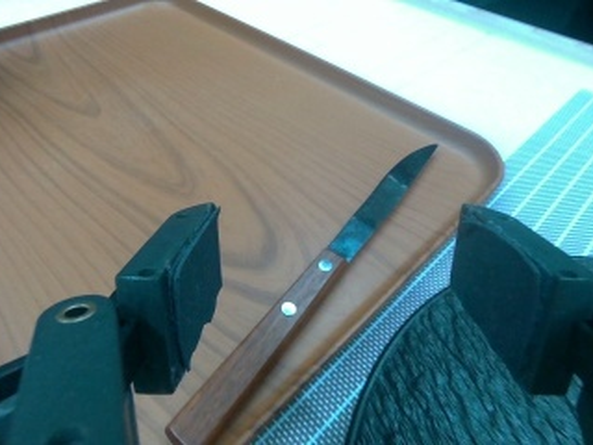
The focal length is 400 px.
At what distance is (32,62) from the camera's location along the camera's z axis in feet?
1.051

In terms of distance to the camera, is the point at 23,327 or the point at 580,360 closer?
the point at 580,360

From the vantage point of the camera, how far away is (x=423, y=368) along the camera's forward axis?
140 mm

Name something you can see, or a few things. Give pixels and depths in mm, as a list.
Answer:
- mat (430, 369): 140 mm
- knife (321, 279): 173 mm

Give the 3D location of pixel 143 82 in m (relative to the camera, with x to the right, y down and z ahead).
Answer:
(-0.113, -0.104, 0.301)

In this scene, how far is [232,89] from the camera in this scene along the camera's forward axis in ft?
0.964

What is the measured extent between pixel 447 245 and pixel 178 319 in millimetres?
158

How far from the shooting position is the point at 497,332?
0.276 feet

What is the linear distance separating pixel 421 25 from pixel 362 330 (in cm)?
32.4

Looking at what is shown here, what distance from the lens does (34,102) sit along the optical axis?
282 millimetres

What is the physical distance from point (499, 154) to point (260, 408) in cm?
18.5

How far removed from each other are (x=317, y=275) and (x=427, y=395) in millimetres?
64

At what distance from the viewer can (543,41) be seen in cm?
36.4

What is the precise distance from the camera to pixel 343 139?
25.3 centimetres

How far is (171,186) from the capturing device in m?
0.226

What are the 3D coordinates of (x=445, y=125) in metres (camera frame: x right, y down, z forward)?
(0.093, -0.060, 0.248)

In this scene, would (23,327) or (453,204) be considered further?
(453,204)

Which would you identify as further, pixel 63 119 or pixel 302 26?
pixel 302 26
